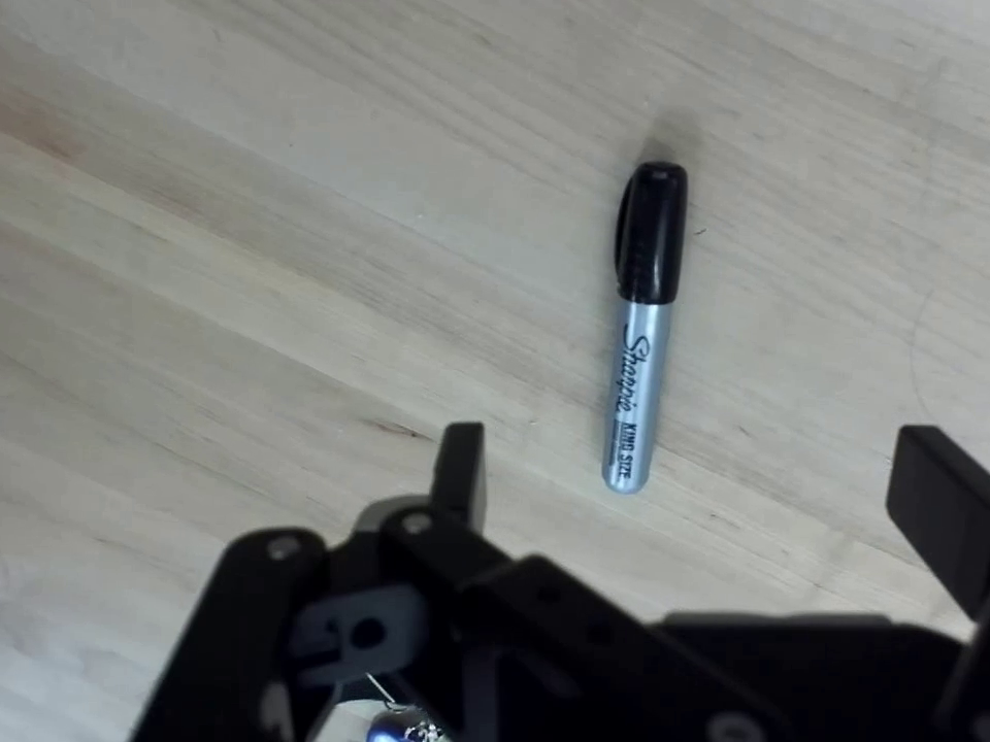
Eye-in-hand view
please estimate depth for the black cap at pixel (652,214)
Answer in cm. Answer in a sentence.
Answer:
Seen from the camera, the black cap at pixel (652,214) lies at a depth of 27.4 centimetres.
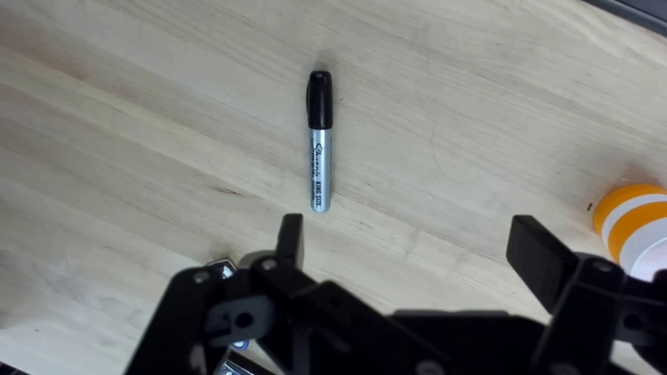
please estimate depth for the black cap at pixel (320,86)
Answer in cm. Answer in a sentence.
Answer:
Seen from the camera, the black cap at pixel (320,86) lies at a depth of 33.4 centimetres.
